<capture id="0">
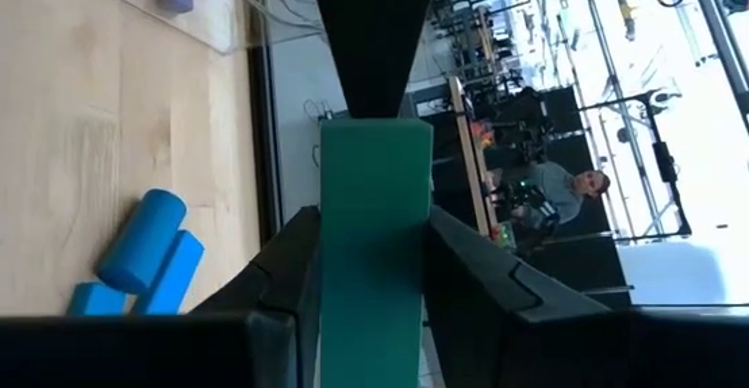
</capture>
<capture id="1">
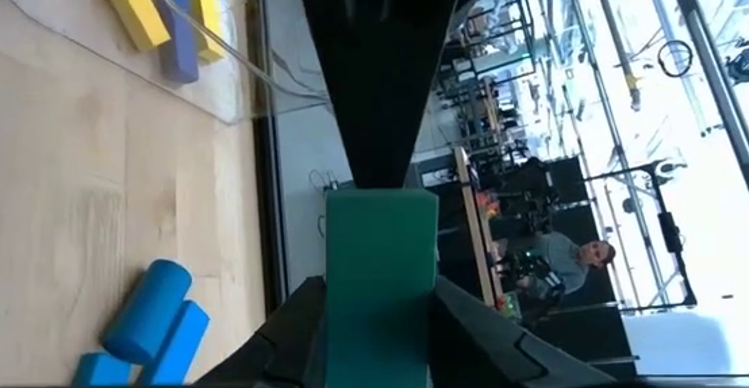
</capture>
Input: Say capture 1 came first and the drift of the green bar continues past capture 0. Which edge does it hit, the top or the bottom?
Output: the top
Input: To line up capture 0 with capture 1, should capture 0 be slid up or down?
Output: down
